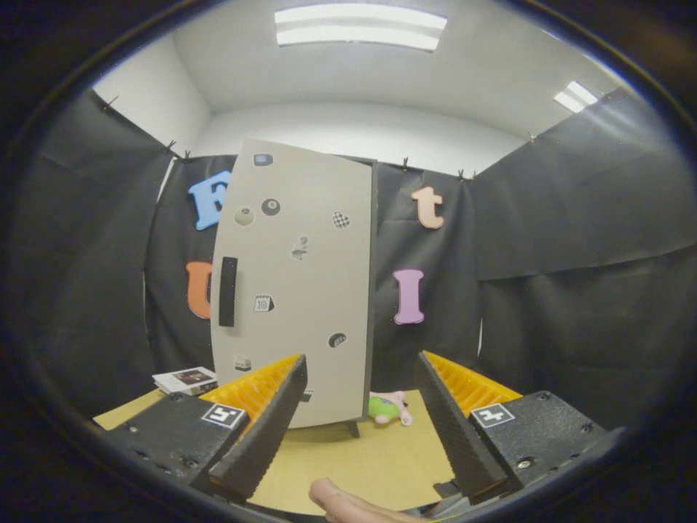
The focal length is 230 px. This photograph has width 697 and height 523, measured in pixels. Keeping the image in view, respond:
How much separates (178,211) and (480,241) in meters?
1.62

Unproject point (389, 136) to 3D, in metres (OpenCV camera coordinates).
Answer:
(0.257, -0.923, 1.289)

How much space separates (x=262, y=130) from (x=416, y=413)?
2.00m

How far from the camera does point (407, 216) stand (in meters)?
1.16

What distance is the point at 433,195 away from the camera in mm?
1180

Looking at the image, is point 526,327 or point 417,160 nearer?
point 526,327

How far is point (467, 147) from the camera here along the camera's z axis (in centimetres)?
130.4

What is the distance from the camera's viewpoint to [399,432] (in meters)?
0.57

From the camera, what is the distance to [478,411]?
0.07 meters

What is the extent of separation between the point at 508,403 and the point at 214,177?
1371 mm

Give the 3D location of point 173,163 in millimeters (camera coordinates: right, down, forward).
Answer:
(-1060, -681, 975)

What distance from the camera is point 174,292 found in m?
0.89

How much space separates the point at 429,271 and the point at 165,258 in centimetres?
133.7

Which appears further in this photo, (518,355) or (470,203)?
(470,203)

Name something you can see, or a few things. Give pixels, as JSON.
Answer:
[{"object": "desk", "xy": [356, 457]}, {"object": "shoe cabinet", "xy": [295, 283]}]

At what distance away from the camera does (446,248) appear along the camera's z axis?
1133 mm

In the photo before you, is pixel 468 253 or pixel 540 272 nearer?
pixel 540 272

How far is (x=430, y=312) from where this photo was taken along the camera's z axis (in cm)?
108.7
